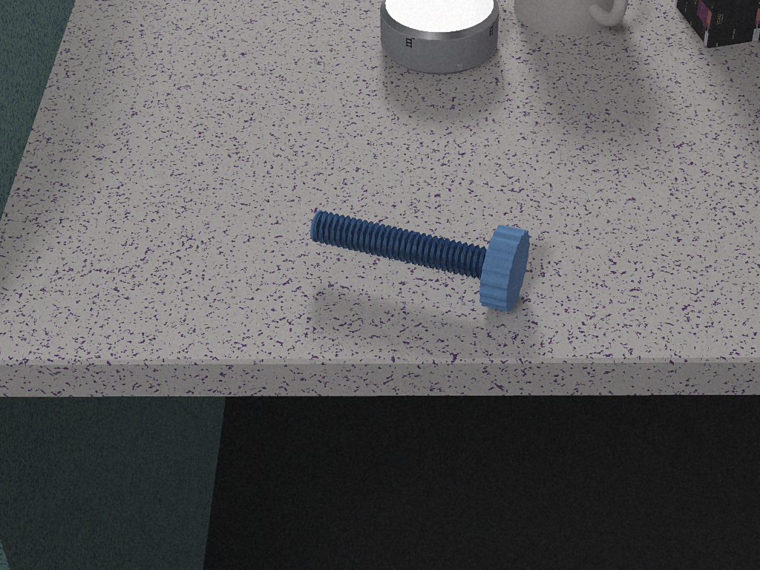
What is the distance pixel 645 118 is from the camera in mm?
953

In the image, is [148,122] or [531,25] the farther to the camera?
[531,25]

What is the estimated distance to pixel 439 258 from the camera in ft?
2.657

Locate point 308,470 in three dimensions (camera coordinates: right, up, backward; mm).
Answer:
(-94, -242, -1837)

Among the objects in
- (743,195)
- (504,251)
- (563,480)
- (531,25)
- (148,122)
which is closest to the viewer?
(504,251)

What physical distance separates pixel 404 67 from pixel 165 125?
6.92 inches

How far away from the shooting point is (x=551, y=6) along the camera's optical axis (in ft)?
3.344

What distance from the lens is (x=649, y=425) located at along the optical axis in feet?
6.179

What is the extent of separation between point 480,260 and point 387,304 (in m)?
0.062

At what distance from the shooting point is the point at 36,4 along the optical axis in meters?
0.972

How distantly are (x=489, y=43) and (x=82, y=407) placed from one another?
0.423m

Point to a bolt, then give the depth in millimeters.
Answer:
[436,253], 807 millimeters

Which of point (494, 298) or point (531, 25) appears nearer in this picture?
point (494, 298)

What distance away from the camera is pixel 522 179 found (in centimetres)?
90.5

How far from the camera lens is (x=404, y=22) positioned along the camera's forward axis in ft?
3.227

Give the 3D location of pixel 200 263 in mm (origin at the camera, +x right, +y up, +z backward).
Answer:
(-108, 13, -849)

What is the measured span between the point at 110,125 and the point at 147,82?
0.056 meters

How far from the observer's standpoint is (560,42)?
102.5 centimetres
